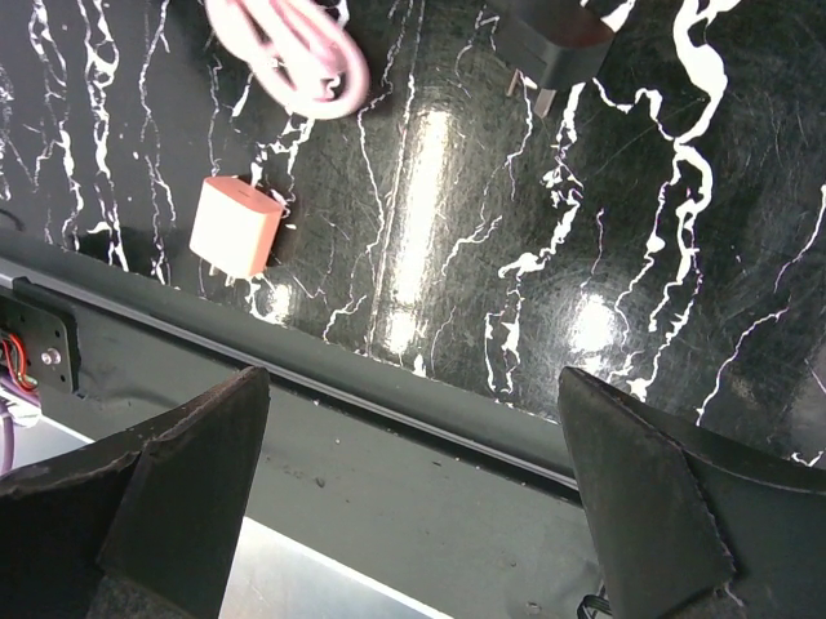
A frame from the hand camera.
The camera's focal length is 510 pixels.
State which side of the image the plug near [558, 41] should be moved toward to align with the gripper.

left

Quick one: is the gripper right or left of the pink block near [236, 218] in the frame?

right

To be at the pink block near [236, 218], must the plug near [558, 41] go farther from the camera or closer to it?

farther

